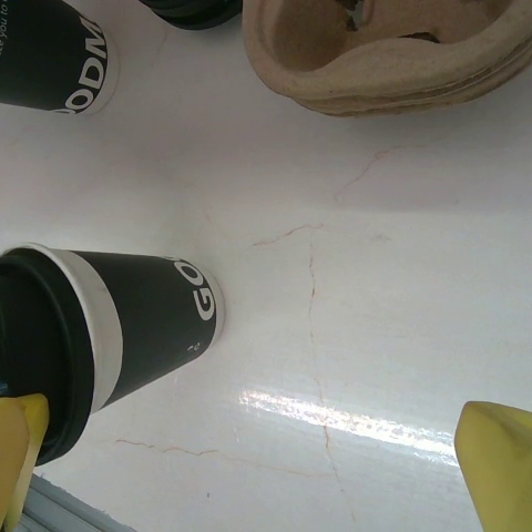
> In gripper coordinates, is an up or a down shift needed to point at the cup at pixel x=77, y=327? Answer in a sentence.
In the tool frame, pointing straight at the cup at pixel x=77, y=327 requires the gripper to move down.
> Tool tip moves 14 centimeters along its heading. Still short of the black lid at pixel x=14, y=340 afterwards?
No.
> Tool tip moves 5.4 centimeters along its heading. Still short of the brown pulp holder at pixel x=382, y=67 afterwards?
Yes.
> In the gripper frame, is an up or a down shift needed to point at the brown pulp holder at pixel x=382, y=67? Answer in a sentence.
For pointing at the brown pulp holder at pixel x=382, y=67, the required vertical shift in the end effector's frame is up.
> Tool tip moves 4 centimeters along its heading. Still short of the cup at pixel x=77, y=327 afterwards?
Yes.
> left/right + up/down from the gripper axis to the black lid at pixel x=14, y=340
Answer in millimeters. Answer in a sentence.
Aligning the claw with the black lid at pixel x=14, y=340 in the end effector's frame takes 82 millimeters left and 22 millimeters down.
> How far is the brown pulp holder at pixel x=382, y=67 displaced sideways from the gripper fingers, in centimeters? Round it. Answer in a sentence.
The sideways correction needed to align the end effector with the brown pulp holder at pixel x=382, y=67 is 5 centimeters right.
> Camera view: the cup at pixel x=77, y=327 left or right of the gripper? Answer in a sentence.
From the hand's current position, the cup at pixel x=77, y=327 is to the left.
